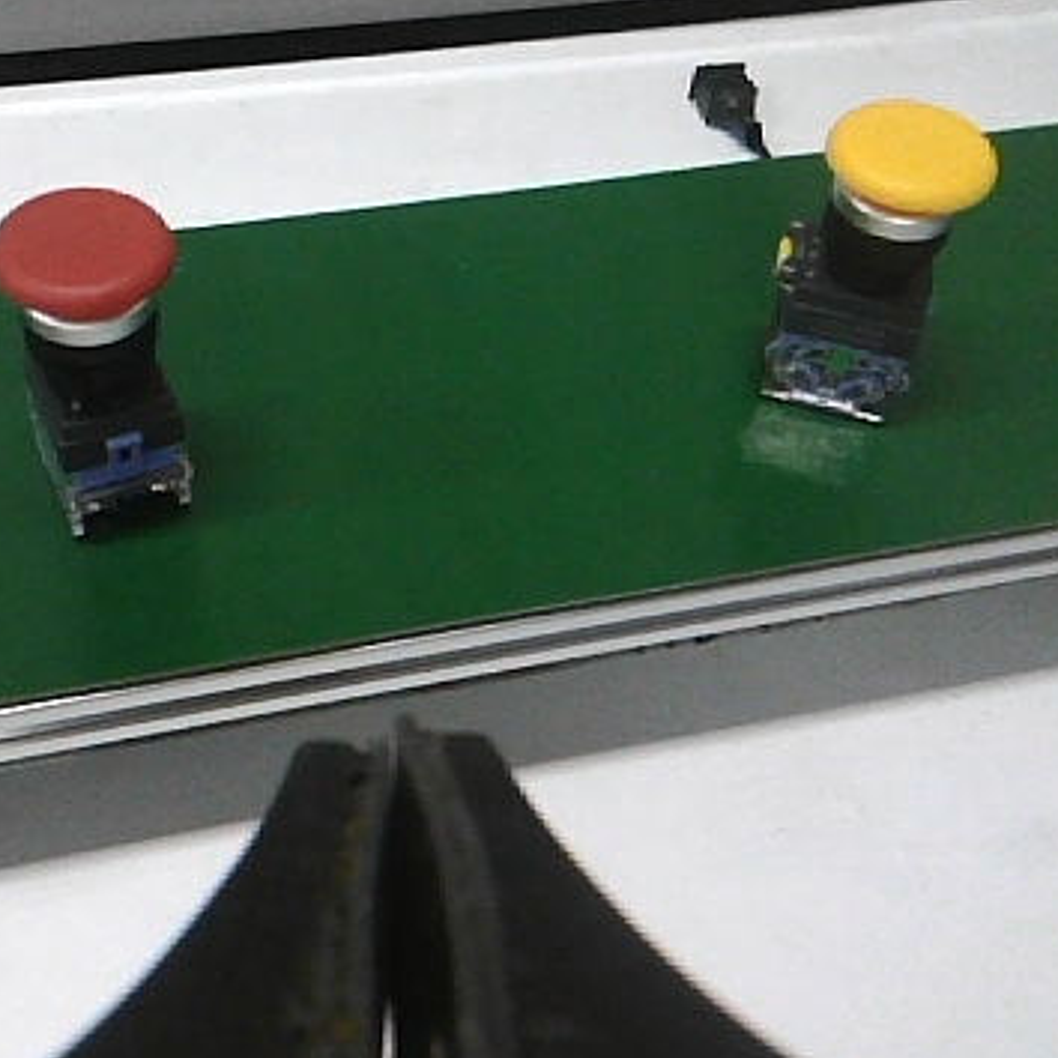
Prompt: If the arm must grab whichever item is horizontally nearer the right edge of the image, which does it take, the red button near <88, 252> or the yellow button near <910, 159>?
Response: the yellow button

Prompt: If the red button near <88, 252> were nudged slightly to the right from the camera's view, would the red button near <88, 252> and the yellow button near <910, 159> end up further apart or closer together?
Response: closer together

